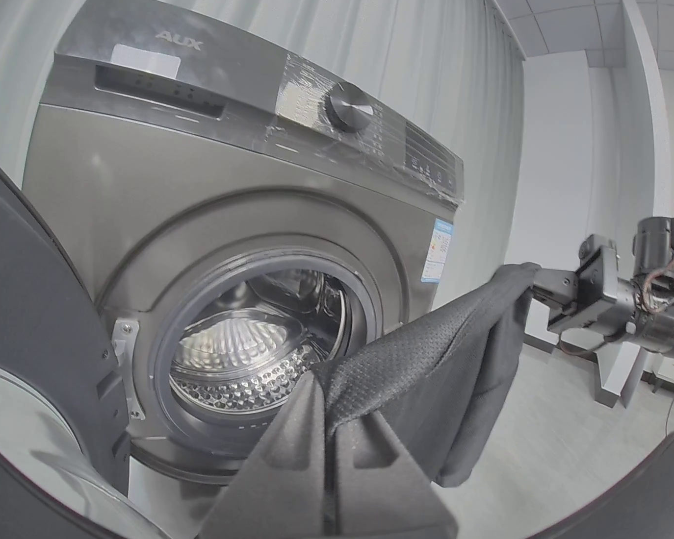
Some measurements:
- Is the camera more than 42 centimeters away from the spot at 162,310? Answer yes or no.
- No.
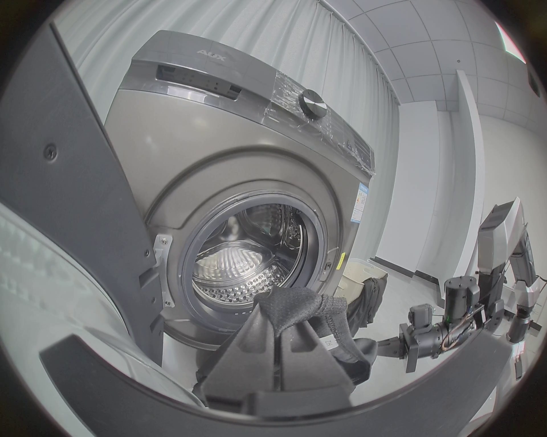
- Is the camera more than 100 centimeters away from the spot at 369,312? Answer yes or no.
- No.
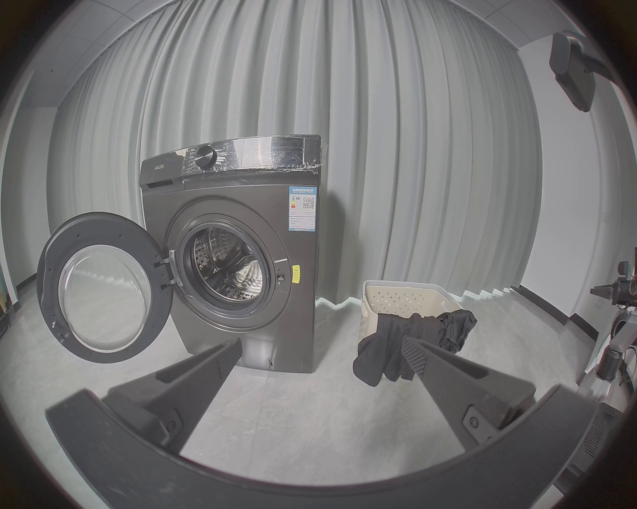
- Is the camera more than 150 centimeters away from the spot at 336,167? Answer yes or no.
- No.
